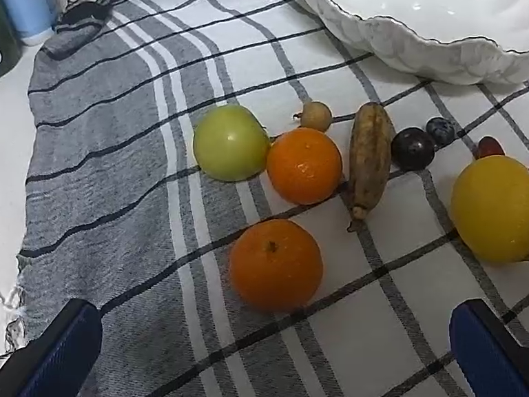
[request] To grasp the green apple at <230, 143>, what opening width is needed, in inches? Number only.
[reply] 1.9
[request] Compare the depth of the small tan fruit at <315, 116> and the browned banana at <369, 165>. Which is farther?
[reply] small tan fruit
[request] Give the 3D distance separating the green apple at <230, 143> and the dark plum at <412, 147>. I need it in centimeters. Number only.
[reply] 11.6
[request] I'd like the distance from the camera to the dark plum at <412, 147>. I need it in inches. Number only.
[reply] 10.4
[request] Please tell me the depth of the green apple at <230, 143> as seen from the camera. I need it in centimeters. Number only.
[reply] 24.9
